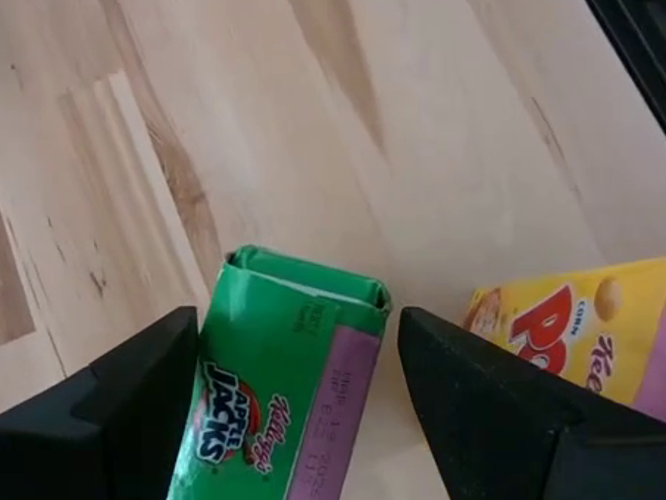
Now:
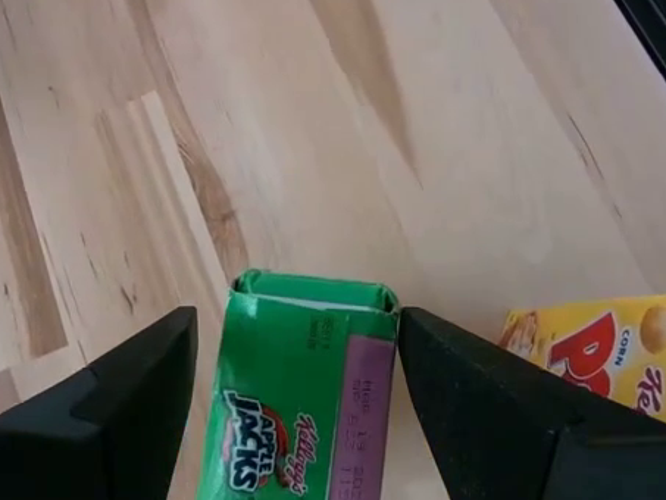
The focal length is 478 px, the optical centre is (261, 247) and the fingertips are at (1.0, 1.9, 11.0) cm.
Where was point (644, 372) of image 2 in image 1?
[597, 340]
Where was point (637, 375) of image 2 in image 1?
[591, 343]
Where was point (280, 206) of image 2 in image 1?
[251, 190]
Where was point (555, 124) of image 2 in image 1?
[521, 110]
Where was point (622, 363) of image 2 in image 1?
[577, 333]
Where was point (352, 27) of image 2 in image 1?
[324, 15]
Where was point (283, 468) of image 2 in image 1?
[250, 445]
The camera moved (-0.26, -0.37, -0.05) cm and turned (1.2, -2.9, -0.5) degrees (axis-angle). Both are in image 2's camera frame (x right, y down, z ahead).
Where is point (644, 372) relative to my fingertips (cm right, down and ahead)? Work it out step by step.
Same point in image 1: (597, 340)
Lens distortion: small
With the camera's turn undone = (597, 340) rotated by (-1.2, 2.9, 0.5) degrees = (635, 357)
Parallax in y = 357 − 372 = -15 px
Pixels from centre = 357 − 247 = 110 px
Depth = (focal length × move down − pixels from centre × move ahead) / parallax = (478 × (-0.37) − 110 × (-0.05)) / (-15) = (-176.86 − (-5.5)) / (-15) = -171.36 / (-15) = 11.4 cm
Right of the camera ≈ 9.3 cm
Down from the camera ≈ 3.1 cm
From the fingertips = (right, down, depth) − fingertips = (9.3, 3.1, 11.4) − (1.0, 1.9, 11.0) = (8.3, 1.2, 0.4) cm
If I closed now, would that point be between the fingertips? no
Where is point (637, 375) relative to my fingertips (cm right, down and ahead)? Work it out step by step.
Same point in image 1: (591, 343)
Lens distortion: small
With the camera's turn undone = (591, 343) rotated by (-1.2, 2.9, 0.5) degrees = (629, 360)
Parallax in y = 360 − 375 = -15 px
Pixels from centre = 360 − 247 = 113 px
Depth = (focal length × move down − pixels from centre × move ahead) / parallax = (478 × (-0.37) − 113 × (-0.05)) / (-15) = (-176.86 − (-5.65)) / (-15) = -171.21 / (-15) = 11.4 cm
Right of the camera = (x − centre x) × depth / focal length = (637 − 261) × 11.4 / 478 = 9.0 cm
Down from the camera = (y − centre y) × depth / focal length = (375 − 247) × 11.4 / 478 = 3.1 cm
From the fingertips = (right, down, depth) − fingertips = (9.0, 3.1, 11.4) − (1.0, 1.9, 11.0) = (8.0, 1.2, 0.4) cm
If I closed now, would that point be between the fingertips? no
